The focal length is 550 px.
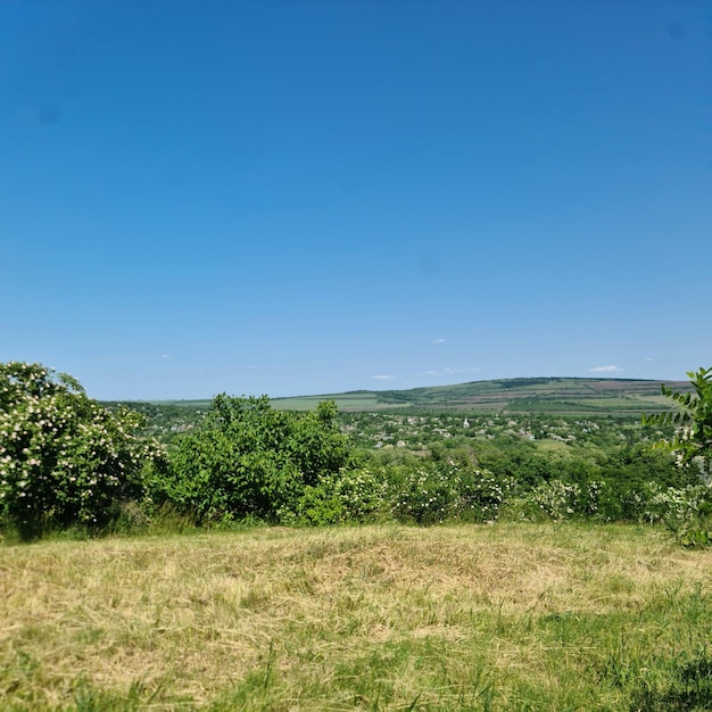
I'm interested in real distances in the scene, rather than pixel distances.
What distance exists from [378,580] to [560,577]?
2.31 meters

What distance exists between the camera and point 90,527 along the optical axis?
9133mm

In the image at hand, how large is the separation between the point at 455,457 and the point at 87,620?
1093cm

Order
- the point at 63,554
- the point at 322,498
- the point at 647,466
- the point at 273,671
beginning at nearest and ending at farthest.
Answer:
1. the point at 273,671
2. the point at 63,554
3. the point at 322,498
4. the point at 647,466

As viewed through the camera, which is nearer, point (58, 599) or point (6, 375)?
point (58, 599)

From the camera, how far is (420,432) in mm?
36156

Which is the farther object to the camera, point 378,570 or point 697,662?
point 378,570

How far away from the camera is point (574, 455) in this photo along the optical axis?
664 inches

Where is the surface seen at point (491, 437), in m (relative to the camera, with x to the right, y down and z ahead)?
(7.46, 4.46, 29.95)

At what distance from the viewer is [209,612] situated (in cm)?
477

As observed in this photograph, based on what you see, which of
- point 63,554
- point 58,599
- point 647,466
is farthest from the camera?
point 647,466

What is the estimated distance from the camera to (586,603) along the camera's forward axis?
579 cm

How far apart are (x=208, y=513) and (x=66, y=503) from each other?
2.41 m

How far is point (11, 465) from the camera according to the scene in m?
8.29

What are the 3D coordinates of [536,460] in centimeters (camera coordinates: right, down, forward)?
(440, 254, 1332)

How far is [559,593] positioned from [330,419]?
711cm

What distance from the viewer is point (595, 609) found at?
5.64m

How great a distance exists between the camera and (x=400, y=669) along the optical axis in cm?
409

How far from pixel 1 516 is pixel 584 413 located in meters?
69.1

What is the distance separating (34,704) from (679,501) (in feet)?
33.7

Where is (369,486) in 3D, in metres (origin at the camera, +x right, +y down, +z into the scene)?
(0.27, 2.69, 11.27)

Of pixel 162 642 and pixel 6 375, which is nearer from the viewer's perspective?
pixel 162 642

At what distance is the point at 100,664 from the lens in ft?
12.1
